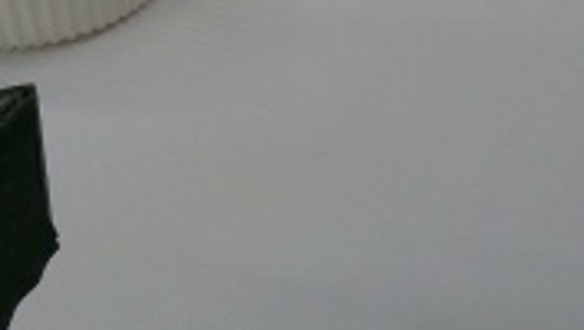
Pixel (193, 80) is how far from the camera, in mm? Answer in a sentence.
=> Pixel (193, 80) has a depth from the camera of 280 millimetres.
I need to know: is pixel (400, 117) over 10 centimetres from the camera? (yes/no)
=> Yes
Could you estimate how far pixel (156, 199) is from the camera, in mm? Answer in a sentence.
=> Pixel (156, 199) lies at roughly 226 millimetres from the camera.
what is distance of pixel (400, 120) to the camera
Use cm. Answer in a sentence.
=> Measured from the camera, pixel (400, 120) is 25.3 centimetres away.
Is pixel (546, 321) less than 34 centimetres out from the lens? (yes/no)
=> Yes
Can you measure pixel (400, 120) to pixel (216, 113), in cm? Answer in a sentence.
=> Pixel (400, 120) and pixel (216, 113) are 6.7 centimetres apart.
